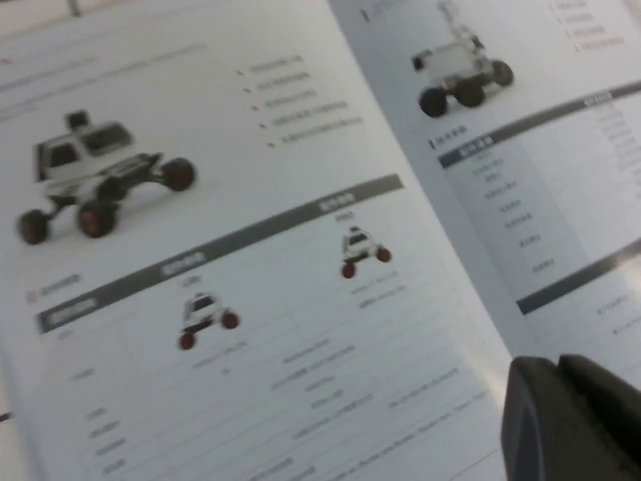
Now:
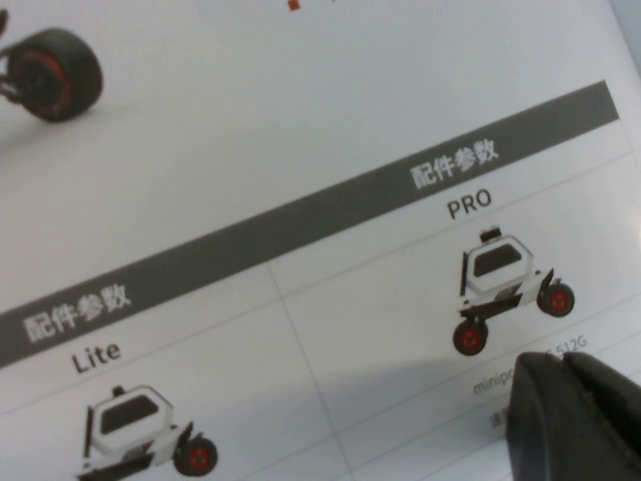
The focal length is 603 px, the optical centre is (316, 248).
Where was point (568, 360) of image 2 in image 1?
on the gripper
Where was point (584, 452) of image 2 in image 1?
on the gripper
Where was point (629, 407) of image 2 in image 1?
on the gripper
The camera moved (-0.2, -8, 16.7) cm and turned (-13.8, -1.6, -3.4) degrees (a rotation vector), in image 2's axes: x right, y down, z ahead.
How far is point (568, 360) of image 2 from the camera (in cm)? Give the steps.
Match in image 1: it moves with the camera, so can't triangulate
Estimated depth ≈ 10.8 cm
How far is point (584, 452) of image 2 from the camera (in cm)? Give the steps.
Match in image 1: it moves with the camera, so can't triangulate
Estimated depth ≈ 7.8 cm
